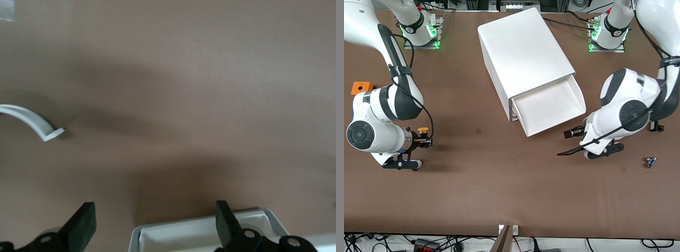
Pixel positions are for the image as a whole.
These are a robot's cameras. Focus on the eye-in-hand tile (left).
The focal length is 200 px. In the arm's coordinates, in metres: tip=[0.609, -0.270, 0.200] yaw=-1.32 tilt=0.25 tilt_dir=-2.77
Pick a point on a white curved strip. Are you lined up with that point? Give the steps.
White curved strip: at (32, 118)
Spot straight below the gripper: (159, 126)
Offset right in the image: about -0.207 m
Offset up in the image: about 0.024 m
Image right, in the arm's axes = (cos(yaw), sin(yaw)) = (cos(-1.32), sin(-1.32)) = (0.248, -0.969)
Image up, in the arm's axes = (-sin(yaw), cos(yaw)) = (0.969, 0.248)
Move = offset right * image right + offset up * image up = -0.207 * (0.248, -0.969) + 0.024 * (0.969, 0.248) = (-0.028, 0.207) m
Goal = tip + move = (0.609, -0.270) + (-0.028, 0.207) = (0.581, -0.063) m
Length of the move = sqrt((-0.028)^2 + 0.207^2) = 0.209 m
Lined up (within 0.02 m)? 0.209 >= 0.02, so no
